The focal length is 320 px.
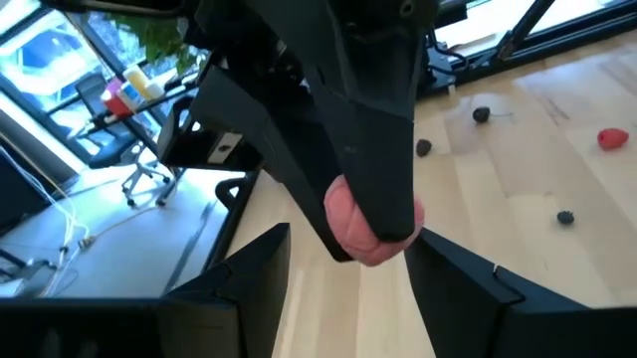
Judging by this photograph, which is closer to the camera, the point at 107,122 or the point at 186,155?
the point at 186,155

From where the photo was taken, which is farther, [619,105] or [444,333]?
[619,105]

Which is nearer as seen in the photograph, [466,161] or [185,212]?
[466,161]

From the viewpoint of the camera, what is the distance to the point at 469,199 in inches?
16.62

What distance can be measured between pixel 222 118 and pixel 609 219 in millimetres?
397

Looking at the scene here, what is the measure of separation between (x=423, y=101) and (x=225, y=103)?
587 mm

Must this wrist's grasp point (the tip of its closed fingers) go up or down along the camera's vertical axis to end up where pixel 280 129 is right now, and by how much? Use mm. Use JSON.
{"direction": "up", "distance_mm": 37}

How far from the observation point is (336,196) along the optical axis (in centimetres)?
9.2

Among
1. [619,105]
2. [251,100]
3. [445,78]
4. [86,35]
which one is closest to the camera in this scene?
[251,100]

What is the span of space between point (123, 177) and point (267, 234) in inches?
160.88

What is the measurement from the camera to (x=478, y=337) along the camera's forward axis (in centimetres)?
6.6

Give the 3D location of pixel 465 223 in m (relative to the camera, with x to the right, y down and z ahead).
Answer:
(0.179, 0.051, 0.398)

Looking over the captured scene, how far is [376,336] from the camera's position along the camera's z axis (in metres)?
0.342

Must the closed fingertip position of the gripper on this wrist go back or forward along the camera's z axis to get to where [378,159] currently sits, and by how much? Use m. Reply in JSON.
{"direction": "back", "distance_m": 0.021}

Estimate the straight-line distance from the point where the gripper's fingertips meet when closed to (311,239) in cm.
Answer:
38.9

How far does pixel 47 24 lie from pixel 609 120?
4506mm

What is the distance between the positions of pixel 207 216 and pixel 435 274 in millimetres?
2515

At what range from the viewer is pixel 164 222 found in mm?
2637

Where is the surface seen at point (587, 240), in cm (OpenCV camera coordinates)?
(27.0, 5.9, 32.3)

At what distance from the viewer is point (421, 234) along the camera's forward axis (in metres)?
0.099

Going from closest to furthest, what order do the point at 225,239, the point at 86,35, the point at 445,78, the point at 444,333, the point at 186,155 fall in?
the point at 444,333 → the point at 186,155 → the point at 225,239 → the point at 445,78 → the point at 86,35

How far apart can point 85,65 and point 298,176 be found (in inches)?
175.41

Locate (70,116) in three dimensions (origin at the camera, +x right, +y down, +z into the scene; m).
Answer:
(-3.028, -0.789, 3.844)

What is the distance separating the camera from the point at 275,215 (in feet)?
1.886

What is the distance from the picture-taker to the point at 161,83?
2.282 metres

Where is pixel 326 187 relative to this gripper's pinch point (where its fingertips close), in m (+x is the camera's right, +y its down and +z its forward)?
(-0.008, -0.017, -0.003)

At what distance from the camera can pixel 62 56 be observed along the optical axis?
3430 mm
